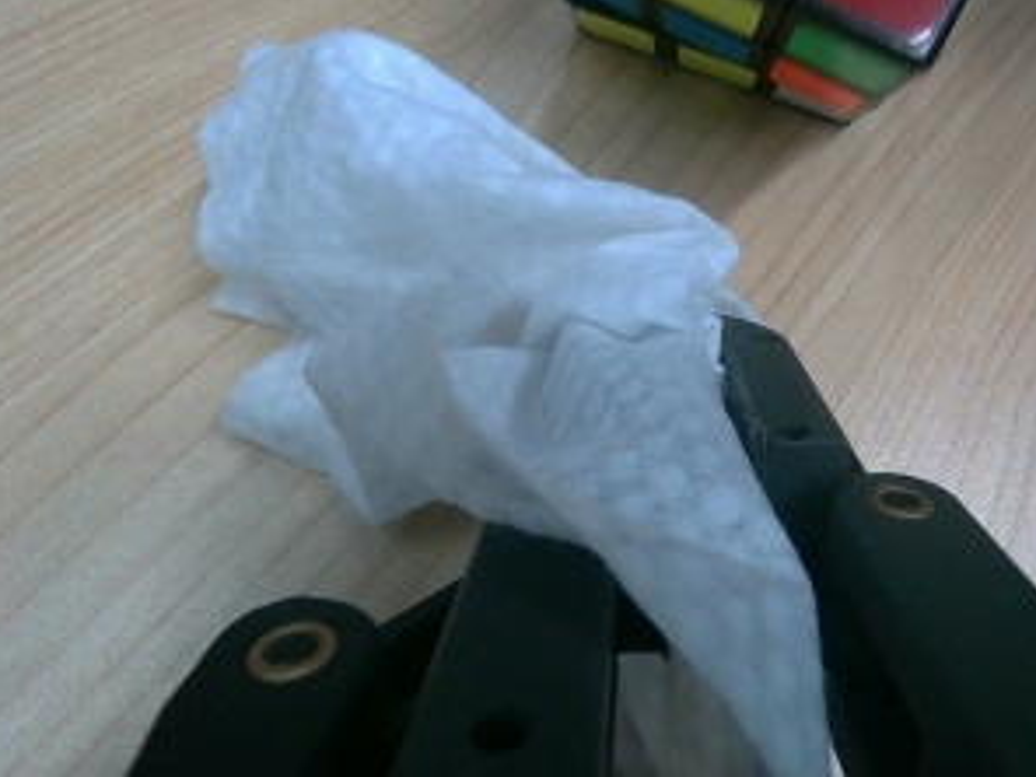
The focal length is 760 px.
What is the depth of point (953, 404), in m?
0.120
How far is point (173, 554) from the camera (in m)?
0.097
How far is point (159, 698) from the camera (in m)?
0.091
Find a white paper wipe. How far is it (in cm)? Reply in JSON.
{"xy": [495, 295], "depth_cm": 8.2}
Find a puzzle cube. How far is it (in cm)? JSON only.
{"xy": [743, 15], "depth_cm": 10.5}
